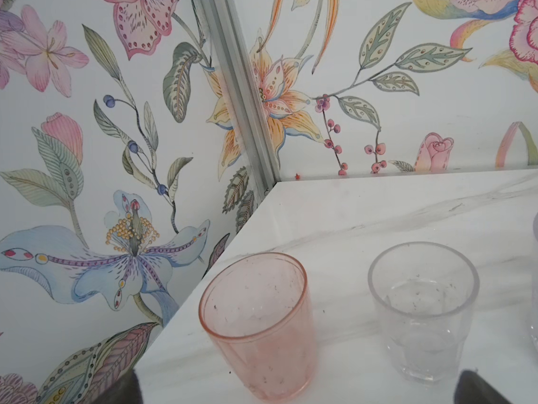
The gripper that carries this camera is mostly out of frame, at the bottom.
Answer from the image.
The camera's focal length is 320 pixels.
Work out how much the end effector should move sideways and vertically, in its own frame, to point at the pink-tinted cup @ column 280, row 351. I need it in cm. 1.0 left, 7.2 down
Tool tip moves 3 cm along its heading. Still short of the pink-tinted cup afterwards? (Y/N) Y
